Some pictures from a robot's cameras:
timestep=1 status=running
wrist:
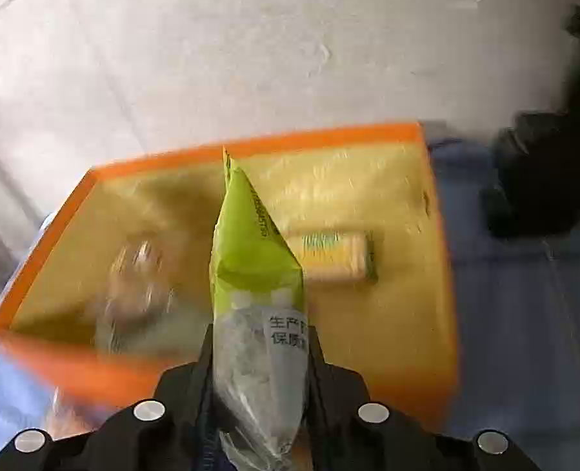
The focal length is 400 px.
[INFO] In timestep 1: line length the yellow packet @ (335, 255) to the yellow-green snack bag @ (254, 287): 23.8 centimetres
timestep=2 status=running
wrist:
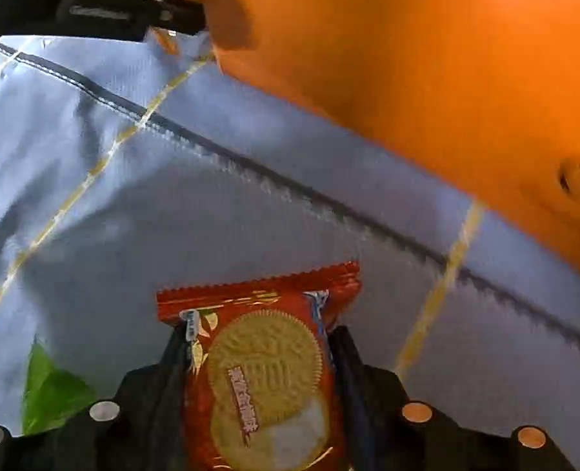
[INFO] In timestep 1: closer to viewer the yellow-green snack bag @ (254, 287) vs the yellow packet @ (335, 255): The yellow-green snack bag
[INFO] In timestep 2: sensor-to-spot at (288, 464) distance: 8.9 centimetres
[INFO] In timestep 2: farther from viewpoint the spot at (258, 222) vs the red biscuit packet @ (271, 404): The spot at (258, 222)
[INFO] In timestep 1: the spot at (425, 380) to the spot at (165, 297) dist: 22.0 centimetres
